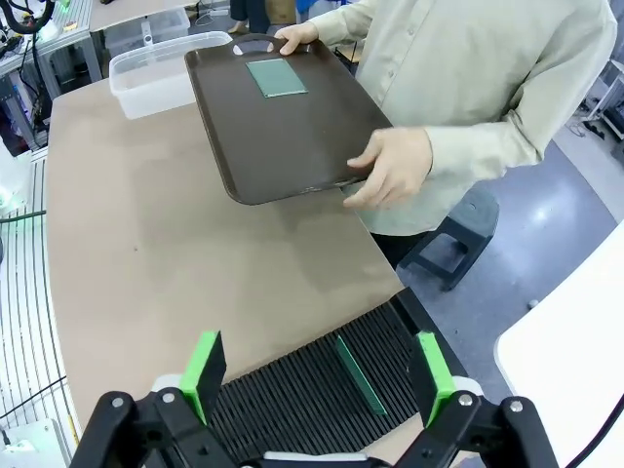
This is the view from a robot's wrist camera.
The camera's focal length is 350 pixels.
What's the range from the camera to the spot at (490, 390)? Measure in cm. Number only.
138.0
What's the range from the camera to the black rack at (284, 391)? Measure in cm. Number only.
46.9
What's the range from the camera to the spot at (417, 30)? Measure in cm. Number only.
46.4
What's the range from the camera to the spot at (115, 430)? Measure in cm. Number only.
7.5
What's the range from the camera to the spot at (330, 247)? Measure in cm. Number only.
62.5
